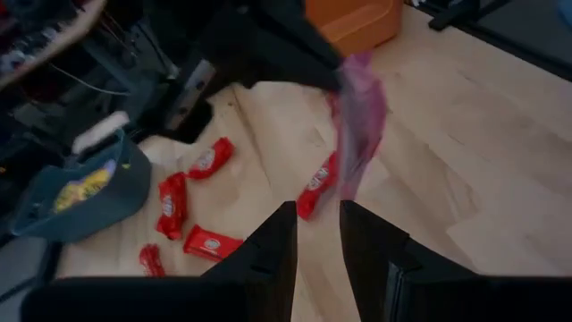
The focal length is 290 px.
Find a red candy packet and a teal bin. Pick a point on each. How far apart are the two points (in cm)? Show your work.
Red candy packet: pixel (209, 245), depth ≈ 35.5 cm
Teal bin: pixel (66, 224), depth ≈ 44.1 cm
Difference in the image plane ≈ 24.5 cm
Depth difference = 44.1 - 35.5 = 8.6 cm
Total distance = √(difference in the image plane² + depth difference²) = √(24.5² + 8.6²) = 26.0 cm
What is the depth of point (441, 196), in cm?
28.4
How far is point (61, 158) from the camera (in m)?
2.012
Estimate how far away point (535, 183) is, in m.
0.257
